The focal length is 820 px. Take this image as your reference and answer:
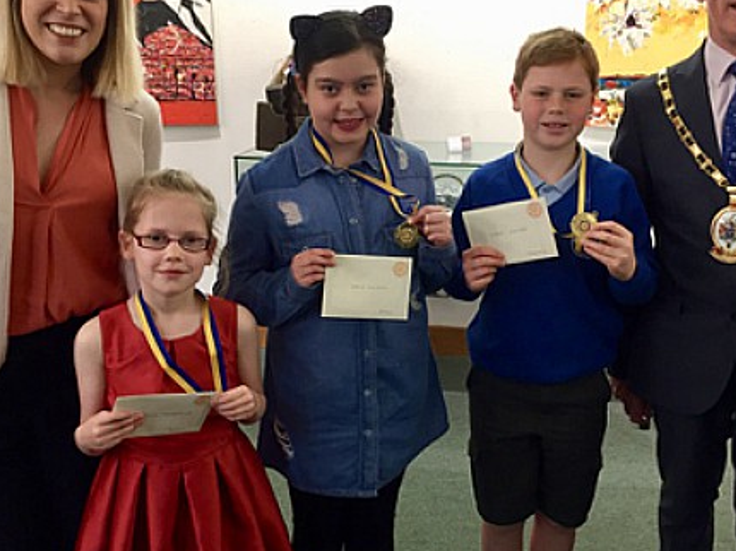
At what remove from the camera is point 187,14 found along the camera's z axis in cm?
438

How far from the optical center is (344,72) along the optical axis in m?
1.67

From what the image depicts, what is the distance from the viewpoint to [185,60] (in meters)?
4.47

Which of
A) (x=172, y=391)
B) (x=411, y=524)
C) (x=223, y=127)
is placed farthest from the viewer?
(x=223, y=127)

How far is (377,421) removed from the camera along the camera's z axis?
1.81m

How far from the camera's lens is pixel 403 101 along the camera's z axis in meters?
4.36

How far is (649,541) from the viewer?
293 centimetres

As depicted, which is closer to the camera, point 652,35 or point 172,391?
point 172,391

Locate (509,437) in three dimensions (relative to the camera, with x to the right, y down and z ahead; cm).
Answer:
(35, 40, 201)

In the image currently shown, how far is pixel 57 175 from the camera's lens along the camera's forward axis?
169cm

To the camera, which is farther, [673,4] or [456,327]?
[456,327]

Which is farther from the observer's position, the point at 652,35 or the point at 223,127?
the point at 223,127

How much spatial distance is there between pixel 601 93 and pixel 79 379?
124 inches

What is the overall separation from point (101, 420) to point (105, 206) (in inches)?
17.6

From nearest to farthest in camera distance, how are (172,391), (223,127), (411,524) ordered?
(172,391), (411,524), (223,127)

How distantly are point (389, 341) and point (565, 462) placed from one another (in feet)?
1.89

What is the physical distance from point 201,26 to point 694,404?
343cm

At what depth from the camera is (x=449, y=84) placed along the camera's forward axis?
4.26m

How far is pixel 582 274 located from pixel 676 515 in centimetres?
71

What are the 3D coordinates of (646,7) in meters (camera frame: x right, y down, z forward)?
(1.33, -1.28, 3.87)

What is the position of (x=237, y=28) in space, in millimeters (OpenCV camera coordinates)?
(-702, -1329, 4415)

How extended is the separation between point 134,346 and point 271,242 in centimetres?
37

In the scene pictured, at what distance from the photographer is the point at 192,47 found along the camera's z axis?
444 centimetres
